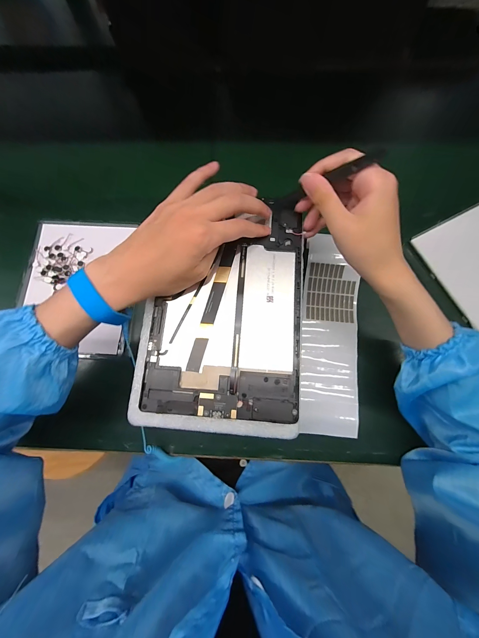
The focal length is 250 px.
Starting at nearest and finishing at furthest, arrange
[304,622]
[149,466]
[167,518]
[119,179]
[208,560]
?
[304,622]
[208,560]
[167,518]
[149,466]
[119,179]

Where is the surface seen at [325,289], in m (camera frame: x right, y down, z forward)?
(0.127, -0.043, 0.373)

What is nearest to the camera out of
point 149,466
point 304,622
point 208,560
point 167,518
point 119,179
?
point 304,622

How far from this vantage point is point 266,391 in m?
0.235

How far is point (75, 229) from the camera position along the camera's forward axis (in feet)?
1.297

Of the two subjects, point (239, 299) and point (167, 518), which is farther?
point (167, 518)

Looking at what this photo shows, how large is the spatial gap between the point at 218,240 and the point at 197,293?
6.0 centimetres

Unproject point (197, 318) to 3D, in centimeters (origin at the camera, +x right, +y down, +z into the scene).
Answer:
(-4.3, -0.1, 25.7)

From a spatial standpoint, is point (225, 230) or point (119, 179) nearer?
point (225, 230)

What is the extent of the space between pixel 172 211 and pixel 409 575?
0.372 m

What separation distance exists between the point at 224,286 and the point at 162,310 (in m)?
0.069

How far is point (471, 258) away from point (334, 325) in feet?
0.946

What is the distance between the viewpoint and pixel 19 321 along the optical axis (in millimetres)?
218

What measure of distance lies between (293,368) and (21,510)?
289 mm

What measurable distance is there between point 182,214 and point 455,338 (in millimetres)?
282

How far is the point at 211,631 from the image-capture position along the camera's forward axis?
16.6 centimetres

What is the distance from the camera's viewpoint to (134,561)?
23.6 cm

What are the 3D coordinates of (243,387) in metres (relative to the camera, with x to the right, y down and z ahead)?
(0.004, 0.065, 0.236)

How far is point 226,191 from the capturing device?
0.234 metres

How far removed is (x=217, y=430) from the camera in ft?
0.771

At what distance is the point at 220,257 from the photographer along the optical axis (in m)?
0.270

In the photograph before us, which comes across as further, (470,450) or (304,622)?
(470,450)

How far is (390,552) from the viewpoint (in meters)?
0.233
